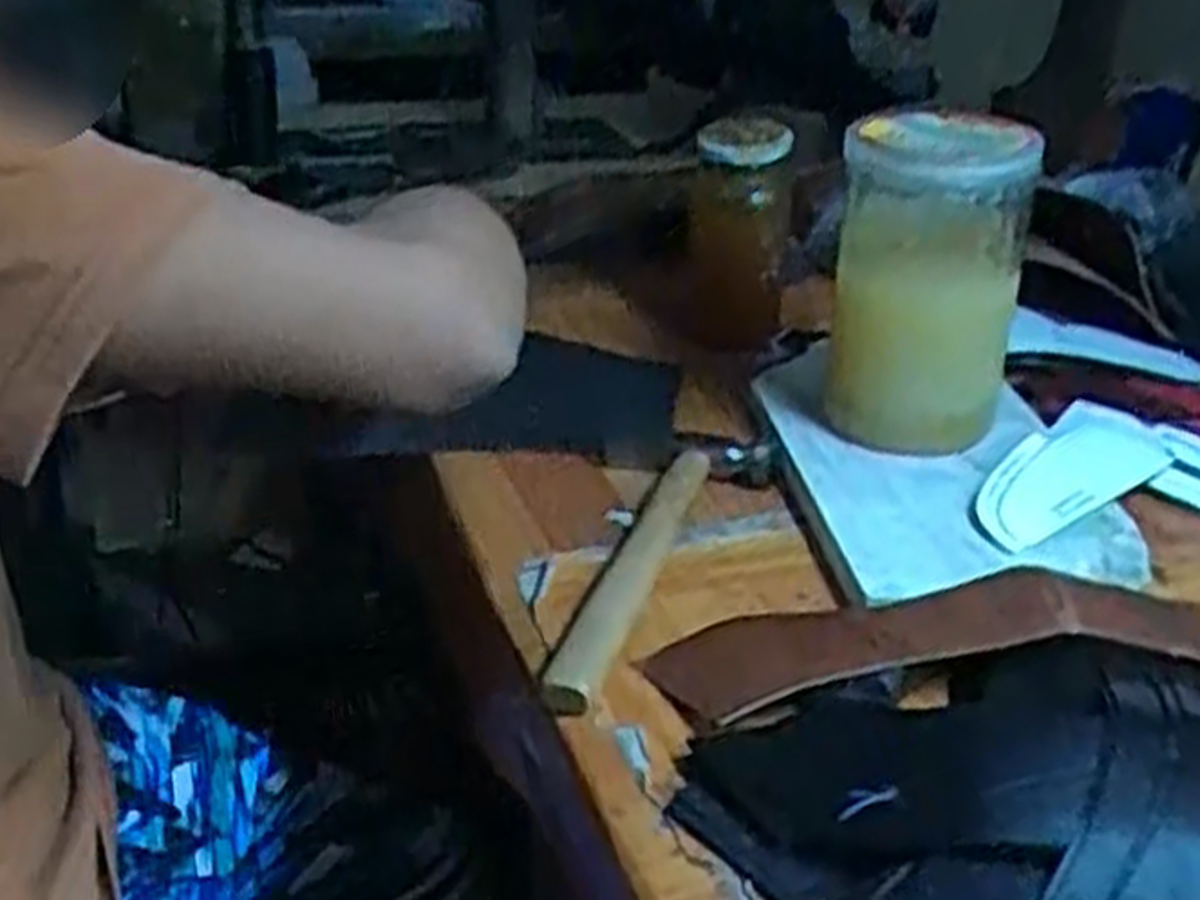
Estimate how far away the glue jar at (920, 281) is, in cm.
74.2
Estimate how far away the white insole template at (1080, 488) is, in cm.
71.4
